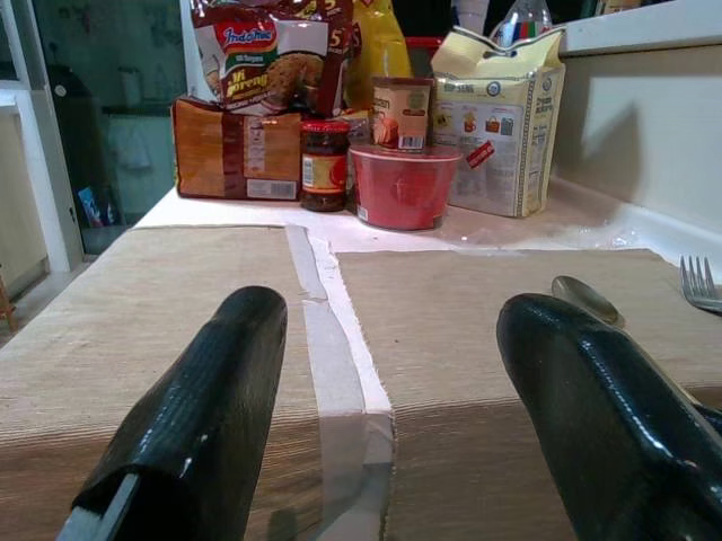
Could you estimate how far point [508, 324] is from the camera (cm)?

10.0 centimetres.

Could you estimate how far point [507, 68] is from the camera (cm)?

54.6 centimetres.

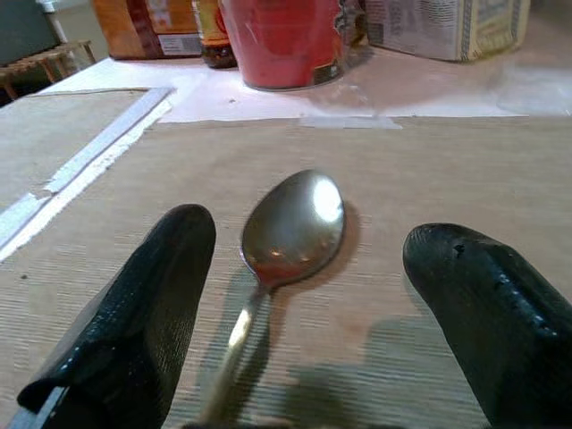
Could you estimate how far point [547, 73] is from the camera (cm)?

28.0 centimetres.

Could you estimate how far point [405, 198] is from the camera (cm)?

17.3 centimetres.

